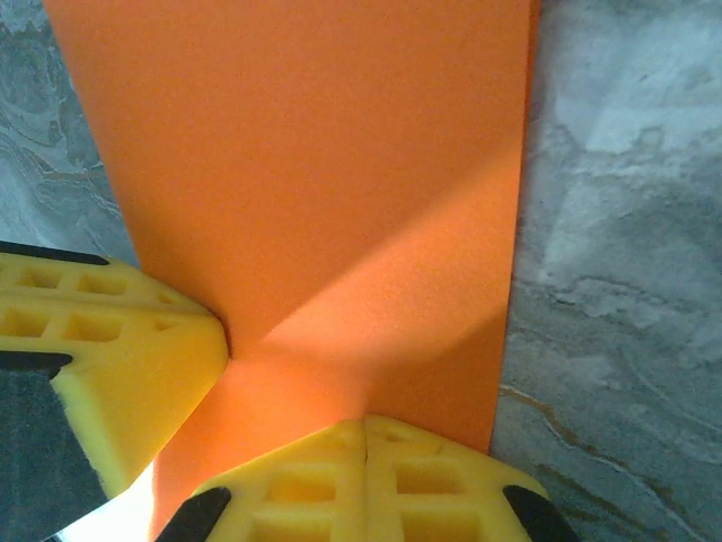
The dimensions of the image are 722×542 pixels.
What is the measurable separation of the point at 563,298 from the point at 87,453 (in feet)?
0.301

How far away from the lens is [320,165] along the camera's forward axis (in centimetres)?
7.9

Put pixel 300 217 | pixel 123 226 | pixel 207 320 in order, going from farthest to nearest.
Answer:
pixel 123 226
pixel 207 320
pixel 300 217

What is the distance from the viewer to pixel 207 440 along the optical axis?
13.1 centimetres

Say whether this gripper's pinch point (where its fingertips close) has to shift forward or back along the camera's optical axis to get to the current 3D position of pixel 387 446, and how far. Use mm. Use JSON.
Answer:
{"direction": "back", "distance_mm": 17}

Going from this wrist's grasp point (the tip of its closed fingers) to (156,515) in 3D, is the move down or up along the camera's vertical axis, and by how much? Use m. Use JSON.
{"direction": "down", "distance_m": 0.063}

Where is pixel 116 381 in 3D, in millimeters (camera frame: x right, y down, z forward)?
(-48, 21, 85)

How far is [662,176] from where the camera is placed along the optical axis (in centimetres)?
5.3

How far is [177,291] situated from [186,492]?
80mm

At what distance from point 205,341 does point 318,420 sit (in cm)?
3.3

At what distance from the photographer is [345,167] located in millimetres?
76

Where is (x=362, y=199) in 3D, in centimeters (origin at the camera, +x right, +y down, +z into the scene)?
(0.0, -1.2, 7.6)

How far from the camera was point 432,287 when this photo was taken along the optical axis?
0.074 metres

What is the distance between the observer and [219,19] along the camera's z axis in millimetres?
82

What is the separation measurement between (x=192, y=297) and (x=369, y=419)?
0.058 meters

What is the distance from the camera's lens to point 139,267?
13.2cm

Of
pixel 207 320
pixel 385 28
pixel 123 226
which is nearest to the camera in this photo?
pixel 385 28

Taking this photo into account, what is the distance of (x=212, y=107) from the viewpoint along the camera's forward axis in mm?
90

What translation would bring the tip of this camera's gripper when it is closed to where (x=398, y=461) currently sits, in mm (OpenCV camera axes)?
(5, -5, -22)

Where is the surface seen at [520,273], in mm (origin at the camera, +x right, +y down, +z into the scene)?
(24, 0, 66)

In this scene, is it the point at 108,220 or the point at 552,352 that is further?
the point at 108,220

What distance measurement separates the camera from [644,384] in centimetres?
6.0

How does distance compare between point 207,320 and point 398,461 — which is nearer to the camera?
point 398,461

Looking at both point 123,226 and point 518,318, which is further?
point 123,226

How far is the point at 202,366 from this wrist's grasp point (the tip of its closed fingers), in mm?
43
